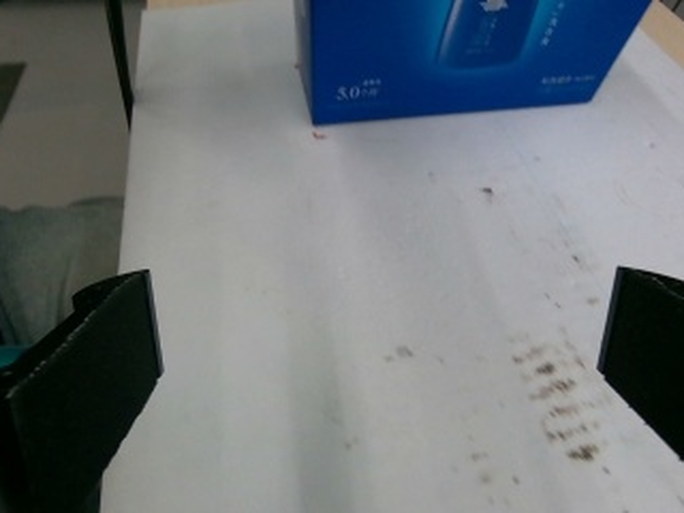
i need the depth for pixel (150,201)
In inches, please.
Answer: Roughly 12.7 inches
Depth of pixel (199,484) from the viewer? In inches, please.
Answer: Roughly 8.8 inches
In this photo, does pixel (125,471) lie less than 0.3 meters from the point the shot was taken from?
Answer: Yes
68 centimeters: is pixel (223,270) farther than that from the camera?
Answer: No
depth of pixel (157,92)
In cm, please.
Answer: Roughly 39.2 centimeters
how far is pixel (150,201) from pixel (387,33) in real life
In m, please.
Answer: Roughly 0.202 meters
